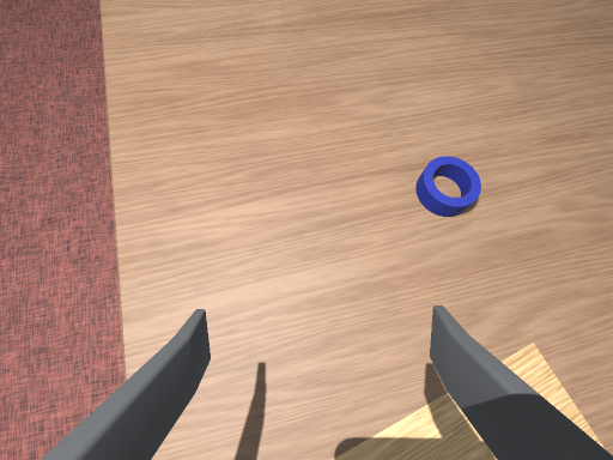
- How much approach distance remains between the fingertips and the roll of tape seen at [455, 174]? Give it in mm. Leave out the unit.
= 197
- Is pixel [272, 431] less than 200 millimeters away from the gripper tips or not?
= yep
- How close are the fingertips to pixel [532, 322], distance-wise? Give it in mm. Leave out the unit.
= 218
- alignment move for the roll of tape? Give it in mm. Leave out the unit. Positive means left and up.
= (-120, 36)
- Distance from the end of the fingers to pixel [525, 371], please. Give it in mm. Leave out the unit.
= 204
